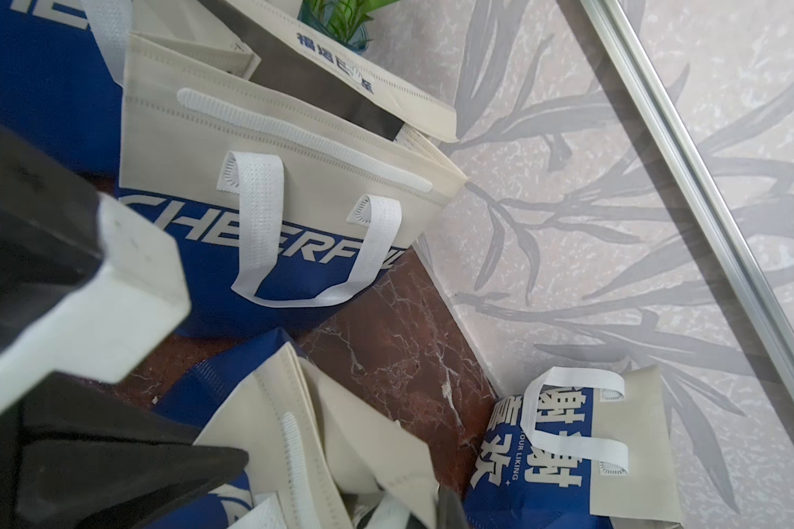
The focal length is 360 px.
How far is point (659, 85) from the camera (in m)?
0.388
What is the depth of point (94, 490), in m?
0.108
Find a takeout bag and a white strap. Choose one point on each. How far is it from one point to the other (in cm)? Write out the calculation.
Takeout bag: pixel (553, 505), depth ≈ 39.6 cm
White strap: pixel (589, 448), depth ≈ 40.2 cm
Difference in the image plane ≈ 7.1 cm
Depth difference = 40.2 − 39.6 = 0.6 cm
Total distance = √(difference in the image plane² + depth difference²) = √(7.1² + 0.6²) = 7.1 cm
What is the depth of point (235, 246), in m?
0.256
